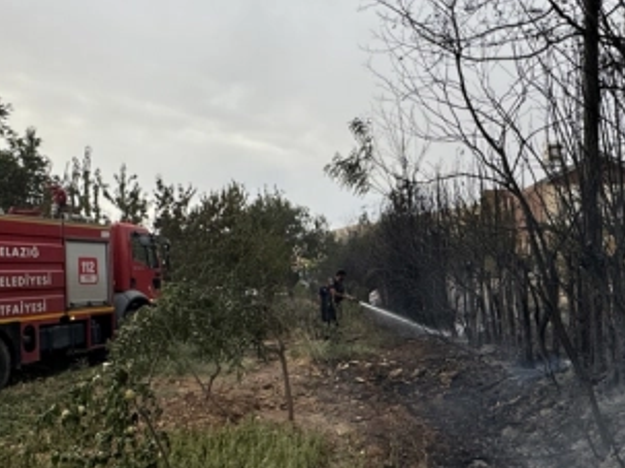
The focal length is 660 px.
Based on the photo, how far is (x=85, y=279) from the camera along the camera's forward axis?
10959 millimetres

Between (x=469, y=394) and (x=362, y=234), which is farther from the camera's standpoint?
(x=362, y=234)

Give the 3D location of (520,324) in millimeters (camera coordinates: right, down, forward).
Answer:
(2999, 1311, 9165)

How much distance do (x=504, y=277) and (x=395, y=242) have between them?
5.86 meters

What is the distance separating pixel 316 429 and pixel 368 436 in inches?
20.2

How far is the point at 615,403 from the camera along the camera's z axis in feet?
17.3

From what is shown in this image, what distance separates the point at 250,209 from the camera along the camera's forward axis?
1383cm

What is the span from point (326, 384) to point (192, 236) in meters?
4.34

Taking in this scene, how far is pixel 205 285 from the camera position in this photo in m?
6.62

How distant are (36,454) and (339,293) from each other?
985cm

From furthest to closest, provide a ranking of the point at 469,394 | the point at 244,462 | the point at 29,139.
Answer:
the point at 29,139, the point at 469,394, the point at 244,462

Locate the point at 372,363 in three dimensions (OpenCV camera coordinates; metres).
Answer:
(0.99, 2.11, 10.48)

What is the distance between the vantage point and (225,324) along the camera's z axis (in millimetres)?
6372

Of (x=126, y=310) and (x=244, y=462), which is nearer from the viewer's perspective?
(x=244, y=462)

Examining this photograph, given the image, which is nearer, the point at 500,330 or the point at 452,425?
the point at 452,425

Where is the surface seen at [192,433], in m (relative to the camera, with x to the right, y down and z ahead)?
(-1.00, 1.72, 5.67)

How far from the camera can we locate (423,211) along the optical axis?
40.9 feet

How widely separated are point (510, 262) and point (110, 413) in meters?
7.17

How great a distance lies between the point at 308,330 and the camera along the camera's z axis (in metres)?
13.3

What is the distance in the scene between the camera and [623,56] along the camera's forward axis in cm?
444

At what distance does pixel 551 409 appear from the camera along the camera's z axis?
5722 mm

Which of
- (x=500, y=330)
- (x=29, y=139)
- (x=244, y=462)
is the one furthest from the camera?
(x=29, y=139)

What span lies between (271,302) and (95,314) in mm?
4487
